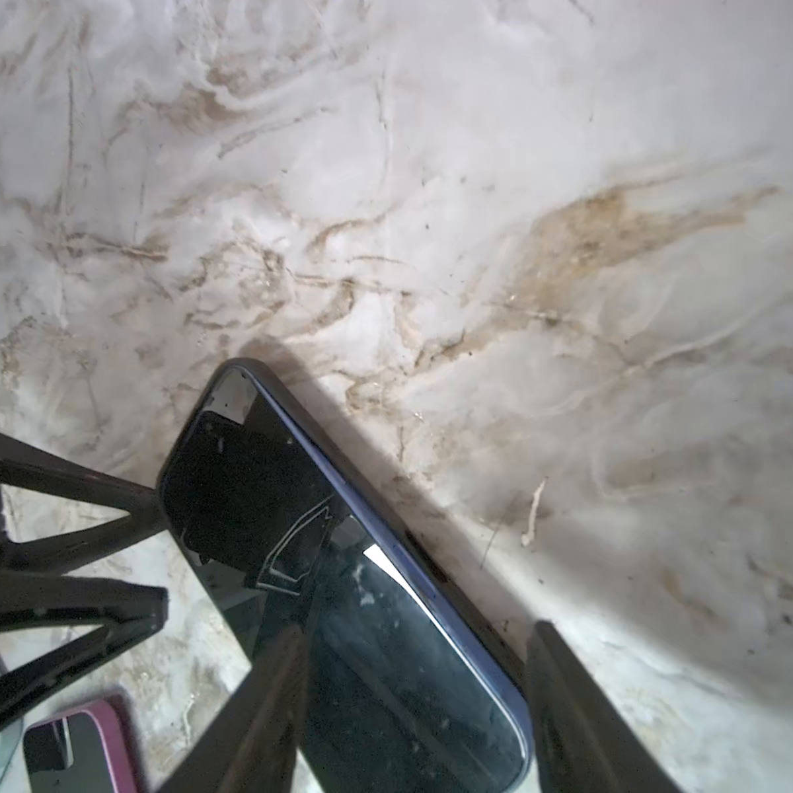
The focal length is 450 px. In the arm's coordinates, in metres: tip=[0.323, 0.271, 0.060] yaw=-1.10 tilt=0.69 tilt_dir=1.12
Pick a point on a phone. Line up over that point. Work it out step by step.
Phone: pixel (376, 616)
Where the gripper would land: (477, 582)
Offset right in the picture ≈ -0.028 m
Offset up in the picture ≈ -0.011 m
Picture right, in the arm's axes = (cos(yaw), sin(yaw)) = (cos(-1.10), sin(-1.10)) = (0.454, -0.891)
Picture up, in the arm's axes = (-sin(yaw), cos(yaw)) = (0.891, 0.454)
Move = offset right × picture right + offset up × picture up = -0.028 × (0.454, -0.891) + (-0.011) × (0.891, 0.454) = (-0.023, 0.020) m
New position = tip + move = (0.323, 0.271) + (-0.023, 0.020) = (0.300, 0.291) m
Distance to move = √((-0.023)² + 0.020²) = 0.030 m
Lined up to begin with (within 0.02 m)? 0.030 ≥ 0.02, so no
